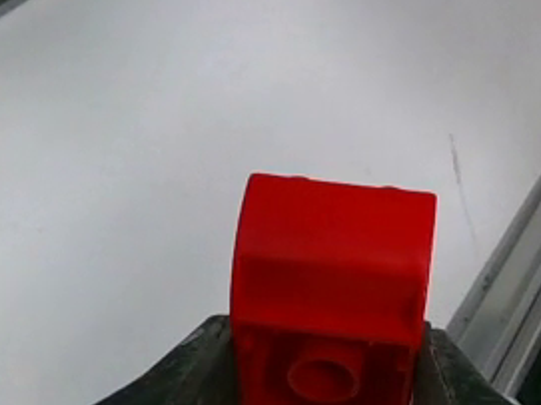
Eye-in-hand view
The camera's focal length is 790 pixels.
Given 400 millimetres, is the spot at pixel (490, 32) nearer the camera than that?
no
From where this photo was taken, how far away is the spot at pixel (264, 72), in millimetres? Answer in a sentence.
Measured from the camera, the spot at pixel (264, 72) is 547 millimetres away.
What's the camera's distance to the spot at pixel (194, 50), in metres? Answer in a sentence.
In this image, the depth of the spot at pixel (194, 50) is roughly 0.527 metres.
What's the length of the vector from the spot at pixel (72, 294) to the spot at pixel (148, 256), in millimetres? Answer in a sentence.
The spot at pixel (72, 294) and the spot at pixel (148, 256) sit about 49 millimetres from each other.
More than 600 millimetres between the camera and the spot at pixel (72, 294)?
no
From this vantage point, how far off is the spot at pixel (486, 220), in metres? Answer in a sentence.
Relative to the camera, the spot at pixel (486, 220) sits at a depth of 0.604 metres.
